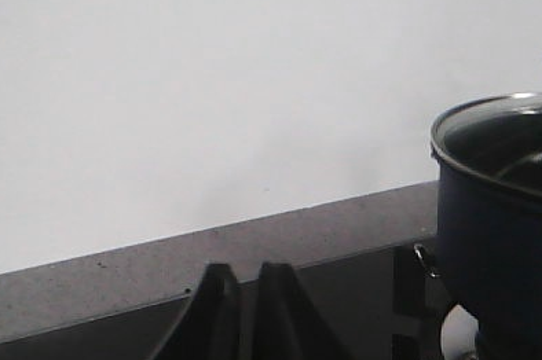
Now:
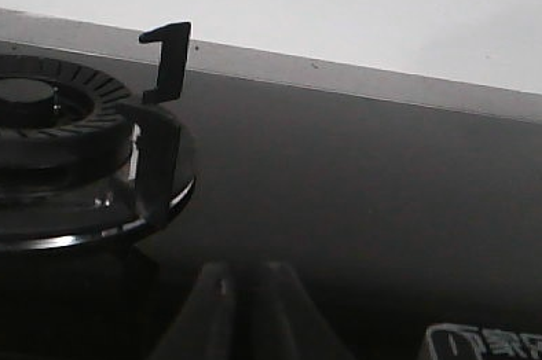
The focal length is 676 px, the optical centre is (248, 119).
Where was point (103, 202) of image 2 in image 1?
out of view
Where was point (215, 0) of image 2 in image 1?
out of view
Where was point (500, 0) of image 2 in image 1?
[258, 137]
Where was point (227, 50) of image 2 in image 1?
[2, 283]
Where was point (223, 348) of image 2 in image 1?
on the gripper
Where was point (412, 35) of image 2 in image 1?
[189, 195]
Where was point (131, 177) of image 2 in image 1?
out of view
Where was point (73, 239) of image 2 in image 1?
out of view
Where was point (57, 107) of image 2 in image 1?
out of view
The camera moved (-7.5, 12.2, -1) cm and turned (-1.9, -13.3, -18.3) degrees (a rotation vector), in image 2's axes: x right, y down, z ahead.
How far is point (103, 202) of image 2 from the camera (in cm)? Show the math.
In image 1: out of view, so can't triangulate
Depth ≈ 29.8 cm
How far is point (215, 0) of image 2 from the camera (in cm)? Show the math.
In image 1: out of view, so can't triangulate
Depth ≈ 57.5 cm
